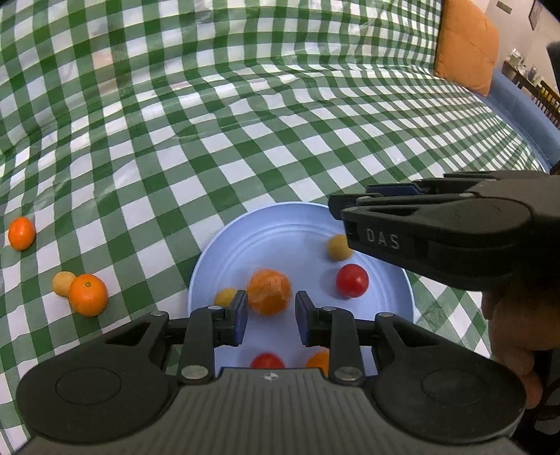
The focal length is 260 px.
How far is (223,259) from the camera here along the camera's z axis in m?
0.231

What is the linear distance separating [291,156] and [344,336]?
280 mm

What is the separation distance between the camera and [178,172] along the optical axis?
28.8 centimetres

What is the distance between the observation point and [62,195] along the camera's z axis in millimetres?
245

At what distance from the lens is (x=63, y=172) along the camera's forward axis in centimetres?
26.3

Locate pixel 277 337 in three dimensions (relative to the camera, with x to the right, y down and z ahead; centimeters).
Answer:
(0.4, 8.9, 20.8)

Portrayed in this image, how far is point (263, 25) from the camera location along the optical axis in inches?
15.40

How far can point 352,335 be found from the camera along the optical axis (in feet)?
0.260

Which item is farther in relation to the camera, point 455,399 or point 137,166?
point 137,166

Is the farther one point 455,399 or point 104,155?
point 104,155

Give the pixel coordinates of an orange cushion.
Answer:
[466, 46]

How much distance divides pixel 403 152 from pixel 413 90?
13.91 inches

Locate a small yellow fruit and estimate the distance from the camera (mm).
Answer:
(64, 282), 184 mm

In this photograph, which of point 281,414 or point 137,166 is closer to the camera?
point 281,414

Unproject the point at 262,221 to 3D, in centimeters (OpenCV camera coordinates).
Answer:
(-1.1, -1.1, 25.1)

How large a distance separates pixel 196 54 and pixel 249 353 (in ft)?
1.566

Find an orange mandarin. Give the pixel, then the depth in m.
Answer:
(268,291), 0.200 m

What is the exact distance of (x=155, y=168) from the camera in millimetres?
286

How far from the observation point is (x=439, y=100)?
56.4 cm

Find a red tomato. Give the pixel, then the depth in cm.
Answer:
[268, 361], 18.1 cm

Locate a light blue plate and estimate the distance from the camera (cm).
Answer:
[280,228], 25.9 cm

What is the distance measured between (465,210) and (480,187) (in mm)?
45
